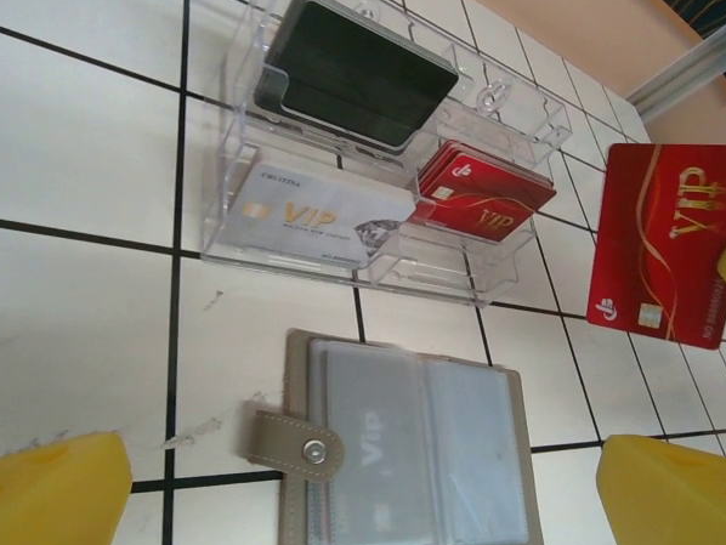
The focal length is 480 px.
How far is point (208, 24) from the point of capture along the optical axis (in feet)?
0.970

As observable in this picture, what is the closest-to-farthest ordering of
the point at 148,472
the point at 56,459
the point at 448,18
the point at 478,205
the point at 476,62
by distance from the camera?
the point at 56,459 → the point at 148,472 → the point at 478,205 → the point at 476,62 → the point at 448,18

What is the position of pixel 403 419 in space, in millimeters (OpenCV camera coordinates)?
(20, 74, 240)

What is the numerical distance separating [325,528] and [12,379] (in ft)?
0.431

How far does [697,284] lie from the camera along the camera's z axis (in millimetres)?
200

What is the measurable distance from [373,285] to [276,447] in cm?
11.8

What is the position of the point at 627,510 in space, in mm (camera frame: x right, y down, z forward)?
(47, 42, 84)

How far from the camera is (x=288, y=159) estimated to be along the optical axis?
20.7cm

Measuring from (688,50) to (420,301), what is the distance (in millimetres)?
719

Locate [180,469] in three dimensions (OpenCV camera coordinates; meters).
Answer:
(-0.071, 0.076, 0.182)

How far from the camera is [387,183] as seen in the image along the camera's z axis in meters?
0.239

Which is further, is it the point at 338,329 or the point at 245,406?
the point at 338,329

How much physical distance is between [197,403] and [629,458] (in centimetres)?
16.3

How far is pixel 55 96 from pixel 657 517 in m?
0.265

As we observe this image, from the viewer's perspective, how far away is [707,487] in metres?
0.068

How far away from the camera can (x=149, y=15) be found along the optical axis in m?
0.272

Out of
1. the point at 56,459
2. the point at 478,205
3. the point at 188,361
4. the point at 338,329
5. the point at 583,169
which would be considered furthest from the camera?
the point at 583,169

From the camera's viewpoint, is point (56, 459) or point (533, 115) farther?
point (533, 115)

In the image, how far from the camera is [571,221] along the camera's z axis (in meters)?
0.466

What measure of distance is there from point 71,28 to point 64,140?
0.069 metres

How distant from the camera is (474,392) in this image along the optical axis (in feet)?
0.907

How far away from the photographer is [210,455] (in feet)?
0.626
